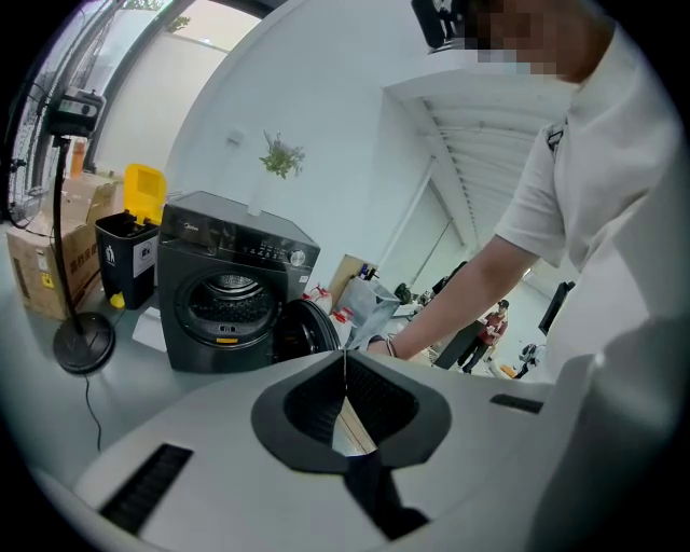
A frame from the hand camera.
Input: What's the distance between the spot at pixel (463, 336) and the machine at (232, 291)?
Output: 2.91 m
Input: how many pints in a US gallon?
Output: There are 8 US pints in a US gallon.
Input: Identify the one closer to the camera: the spot at pixel (373, 151) or the machine at (232, 291).
Output: The machine at (232, 291)
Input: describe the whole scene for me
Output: It's a bright, white-walled indoor space seen through a fisheye lens, with a person in a white short-sleeved top leaning in on the right. A dark front-loader with its door open has a plant on top, and to its left are a black bin with a yellow lid, cardboard boxes and a black stand. Another person in a reddish top is in the background.
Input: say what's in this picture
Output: A wide-angle view over a pale gripper shows a person in a white top reaching forward, with a dark front-loading laundry machine standing open against a white wall.
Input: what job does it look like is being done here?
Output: Someone seems to be using a hand-held gripper near an open front-loading laundry machine, possibly to load or unload it.
Input: Who's closer to the camera, the spot at pixel (464, 223) or the spot at pixel (463, 336)?
Output: The spot at pixel (463, 336)
